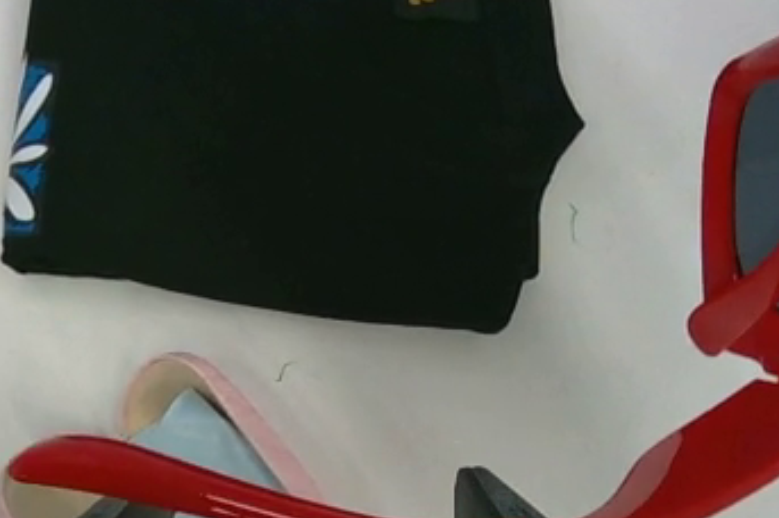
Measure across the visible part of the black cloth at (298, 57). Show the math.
Actual span ≈ 21.8 cm
Edges: (31, 28), (561, 87)
Apparent span = √((561 − 31)² + (87 − 28)²) = 533 px
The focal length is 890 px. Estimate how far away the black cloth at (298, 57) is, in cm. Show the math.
Distance from the camera = focal length × actual span / apparent span = 890 × 21.8 / 533 = 36.4 cm
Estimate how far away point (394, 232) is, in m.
0.34
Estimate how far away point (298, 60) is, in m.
0.36
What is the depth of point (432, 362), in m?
0.35
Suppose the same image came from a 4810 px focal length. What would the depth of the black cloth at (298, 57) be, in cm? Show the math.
Distance from the camera = focal length × actual span / apparent span = 4810 × 21.8 / 533 = 196.7 cm
